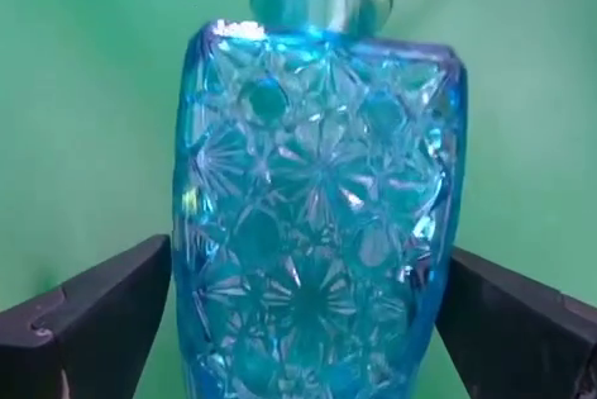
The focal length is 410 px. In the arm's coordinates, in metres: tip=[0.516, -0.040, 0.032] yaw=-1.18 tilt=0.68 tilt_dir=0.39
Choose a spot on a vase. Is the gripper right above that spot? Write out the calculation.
Vase: at (315, 200)
Spot straight below the gripper: (299, 250)
Offset right in the image: about 0.002 m
Offset up in the image: about 0.008 m
Image right, in the arm's axes = (cos(yaw), sin(yaw)) = (cos(-1.18), sin(-1.18)) = (0.381, -0.925)
Image up, in the arm's axes = (-sin(yaw), cos(yaw)) = (0.925, 0.381)
Move = offset right * image right + offset up * image up = 0.002 * (0.381, -0.925) + 0.008 * (0.925, 0.381) = (0.008, 0.001) m
Goal = tip + move = (0.516, -0.040) + (0.008, 0.001) = (0.524, -0.039) m
Distance to move = sqrt(0.008^2 + 0.001^2) = 0.008 m
Lined up (within 0.02 m)? 0.008 < 0.02, so yes
